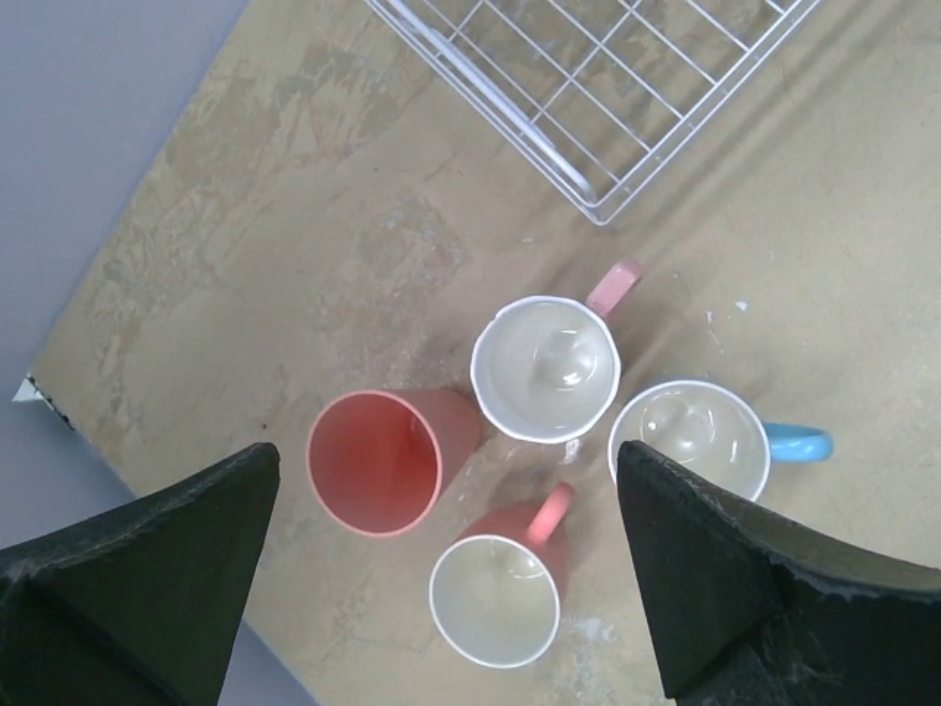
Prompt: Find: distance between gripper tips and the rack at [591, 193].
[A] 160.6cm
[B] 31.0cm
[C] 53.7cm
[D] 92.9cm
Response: B

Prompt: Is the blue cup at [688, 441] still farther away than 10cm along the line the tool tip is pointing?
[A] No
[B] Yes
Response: B

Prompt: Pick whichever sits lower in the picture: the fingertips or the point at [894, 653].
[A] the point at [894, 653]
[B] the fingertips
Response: A

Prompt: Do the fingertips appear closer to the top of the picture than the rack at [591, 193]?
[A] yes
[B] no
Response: B

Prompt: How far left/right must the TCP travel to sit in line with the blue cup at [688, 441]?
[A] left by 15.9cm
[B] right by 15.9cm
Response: B

